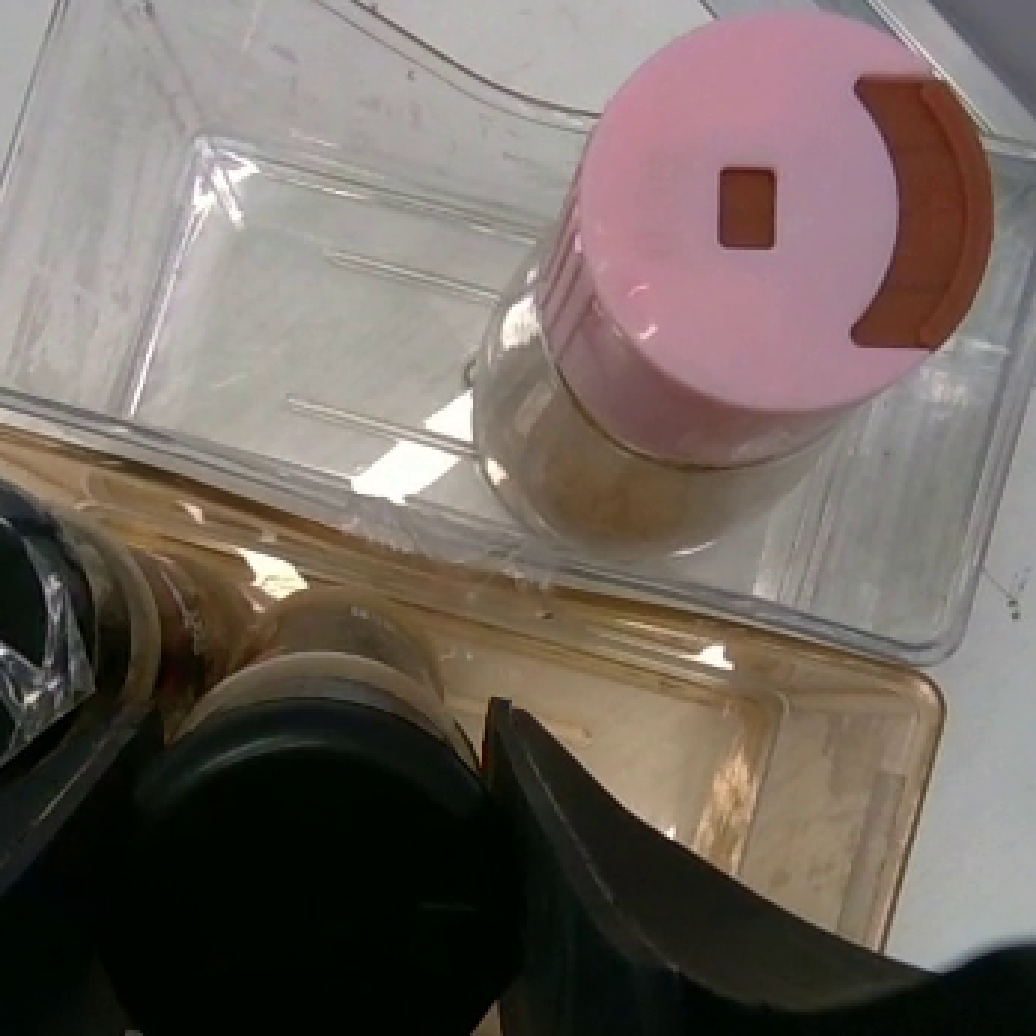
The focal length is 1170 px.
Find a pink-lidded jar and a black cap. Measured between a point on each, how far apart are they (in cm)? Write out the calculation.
Pink-lidded jar: pixel (766, 248), depth ≈ 12.8 cm
Black cap: pixel (317, 879), depth ≈ 11.8 cm
Offset across the image ≈ 8.3 cm
Depth offset = 12.8 - 11.8 = 1.0 cm
Straight-line distance = sqrt(offset across the image^2 + depth offset^2) = sqrt(8.3^2 + 1.0^2) = 8.4 cm
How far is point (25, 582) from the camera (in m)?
0.133
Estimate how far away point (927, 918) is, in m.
0.230
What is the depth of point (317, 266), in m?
0.244
